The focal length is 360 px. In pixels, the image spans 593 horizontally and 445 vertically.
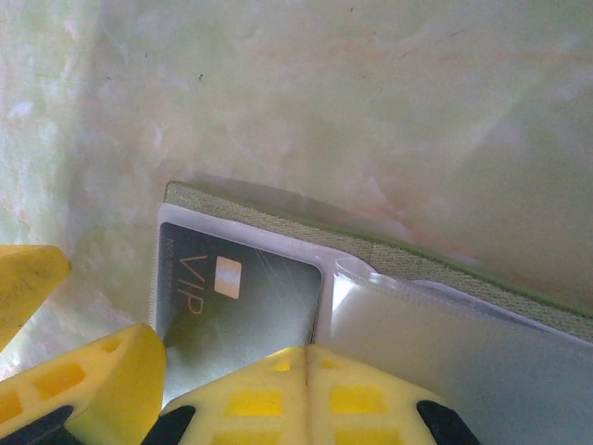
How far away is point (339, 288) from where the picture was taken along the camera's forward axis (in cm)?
8.6

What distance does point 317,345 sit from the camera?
0.090m

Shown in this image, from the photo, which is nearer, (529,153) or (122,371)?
(529,153)

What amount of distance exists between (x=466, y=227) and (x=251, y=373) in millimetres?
55

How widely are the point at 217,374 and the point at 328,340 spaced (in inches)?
1.57

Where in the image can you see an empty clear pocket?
(446, 343)

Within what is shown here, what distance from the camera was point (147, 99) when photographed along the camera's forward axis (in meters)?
0.127

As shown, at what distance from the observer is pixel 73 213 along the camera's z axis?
0.168 m

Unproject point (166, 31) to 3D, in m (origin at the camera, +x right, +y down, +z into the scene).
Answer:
(-0.043, -0.063, 0.117)

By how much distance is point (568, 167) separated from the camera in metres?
0.066

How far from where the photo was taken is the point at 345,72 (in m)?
0.086

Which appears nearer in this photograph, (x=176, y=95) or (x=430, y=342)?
(x=430, y=342)

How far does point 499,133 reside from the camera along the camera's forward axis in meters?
0.071

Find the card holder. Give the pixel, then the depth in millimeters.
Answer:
(278, 218), 92 millimeters

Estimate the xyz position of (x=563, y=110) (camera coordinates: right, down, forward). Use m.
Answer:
(0.048, -0.020, 0.065)

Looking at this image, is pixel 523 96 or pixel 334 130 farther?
pixel 334 130

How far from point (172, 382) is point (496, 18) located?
129 millimetres

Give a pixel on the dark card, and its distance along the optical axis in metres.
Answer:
(250, 296), 0.097 metres

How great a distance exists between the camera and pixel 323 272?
0.087 m

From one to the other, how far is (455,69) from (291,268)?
5.7 centimetres
